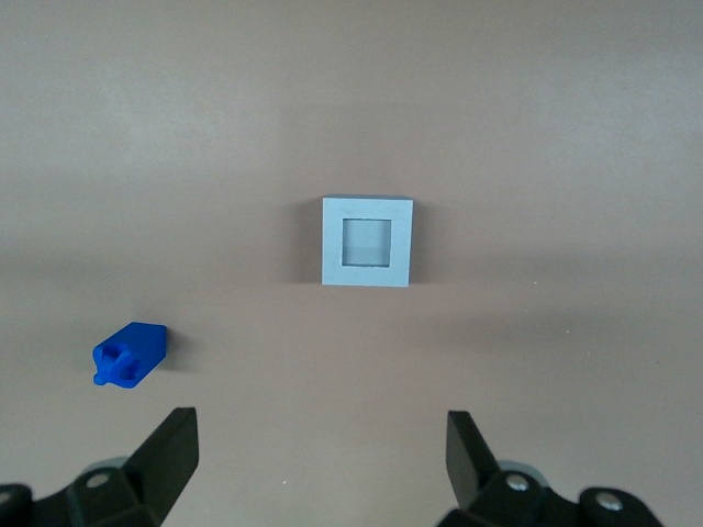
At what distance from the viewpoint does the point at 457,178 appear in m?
0.497

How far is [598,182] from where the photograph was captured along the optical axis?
19.57 inches

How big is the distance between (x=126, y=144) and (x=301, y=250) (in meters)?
0.237

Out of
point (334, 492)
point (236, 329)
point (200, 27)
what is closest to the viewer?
point (200, 27)

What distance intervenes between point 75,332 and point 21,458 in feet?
0.682

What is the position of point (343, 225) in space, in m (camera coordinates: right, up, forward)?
(-0.014, 0.040, 0.436)

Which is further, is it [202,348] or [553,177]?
[202,348]

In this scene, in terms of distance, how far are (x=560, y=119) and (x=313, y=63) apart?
0.289 meters

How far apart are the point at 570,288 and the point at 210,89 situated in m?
0.490

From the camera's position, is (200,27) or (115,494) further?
(200,27)

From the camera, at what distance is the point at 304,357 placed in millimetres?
543

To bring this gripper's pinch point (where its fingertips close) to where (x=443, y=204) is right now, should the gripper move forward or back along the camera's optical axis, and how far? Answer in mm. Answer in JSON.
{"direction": "forward", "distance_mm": 348}

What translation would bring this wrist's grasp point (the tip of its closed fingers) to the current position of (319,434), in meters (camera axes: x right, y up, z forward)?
(-0.040, -0.175, 0.411)

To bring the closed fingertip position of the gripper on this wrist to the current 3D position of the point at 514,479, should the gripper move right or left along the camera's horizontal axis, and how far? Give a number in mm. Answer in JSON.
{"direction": "right", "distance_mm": 46}

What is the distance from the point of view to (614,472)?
22.74 inches

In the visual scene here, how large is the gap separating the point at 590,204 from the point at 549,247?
0.224 feet

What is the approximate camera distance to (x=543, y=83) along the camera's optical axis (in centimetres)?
47.5

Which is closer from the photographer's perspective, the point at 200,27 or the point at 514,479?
the point at 514,479

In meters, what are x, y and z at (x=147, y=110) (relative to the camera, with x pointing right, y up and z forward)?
(-0.239, 0.177, 0.481)

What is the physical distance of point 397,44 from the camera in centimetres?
46.7

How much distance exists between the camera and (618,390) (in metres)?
0.552

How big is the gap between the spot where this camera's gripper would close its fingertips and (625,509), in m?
0.095

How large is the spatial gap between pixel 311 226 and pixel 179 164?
0.558ft

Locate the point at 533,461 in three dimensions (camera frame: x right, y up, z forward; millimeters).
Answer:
(242, -271, 574)

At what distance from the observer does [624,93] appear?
1.564ft

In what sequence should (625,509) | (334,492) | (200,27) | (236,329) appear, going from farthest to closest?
(334,492), (236,329), (200,27), (625,509)

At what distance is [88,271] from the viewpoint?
520 millimetres
